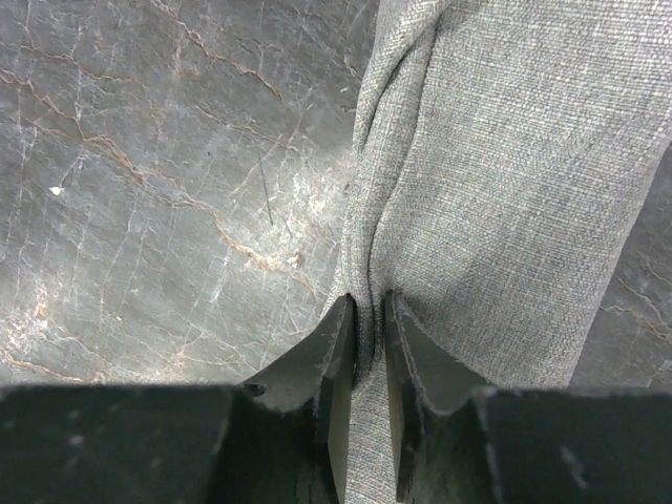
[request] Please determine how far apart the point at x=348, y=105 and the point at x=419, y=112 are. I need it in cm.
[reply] I'd say 2.4 cm.
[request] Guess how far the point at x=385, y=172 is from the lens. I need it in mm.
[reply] Estimated at 147 mm.
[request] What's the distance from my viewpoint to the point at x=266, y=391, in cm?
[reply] Roughly 7.5 cm from the viewpoint.
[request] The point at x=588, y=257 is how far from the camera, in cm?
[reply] Close to 13.4 cm.
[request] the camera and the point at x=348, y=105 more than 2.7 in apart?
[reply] Yes.
